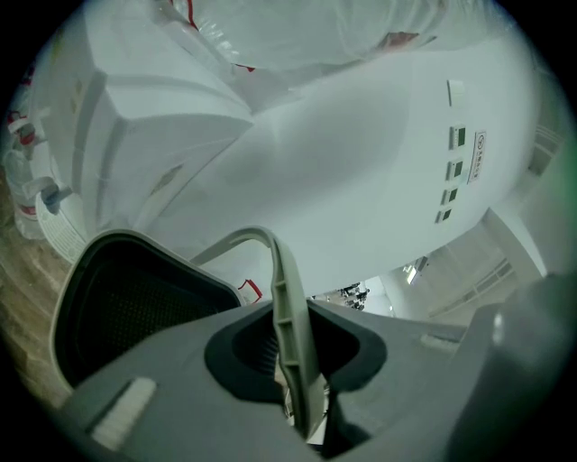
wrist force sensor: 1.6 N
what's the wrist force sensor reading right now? the wrist force sensor reads 1.6 N.
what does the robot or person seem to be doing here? it looks like they're gripping a dark-lined container to lift or move it.
Can you tell me whether the surface at (393,172) or the surface at (370,282) is closer to the camera? the surface at (393,172)
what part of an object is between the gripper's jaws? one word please handle
How much more remote from the camera is the surface at (403,234) than the surface at (226,161), in millimetres? A rough figure will do. 228mm
what is distance of the pale grey bail handle seen at (287,298) to the camera
Measure in millimetres. A rough figure will do. 96mm
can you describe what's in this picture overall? a wide, fisheye view looks past a grey gripper at a big smooth white surface with a row of small squares and a label on it. a pale-rimmed container with a dark inside sits at the lower left, with a curved strip reaching into the jaws. there's clear plastic along the top, and some bottles and a brownish floor off to the left.
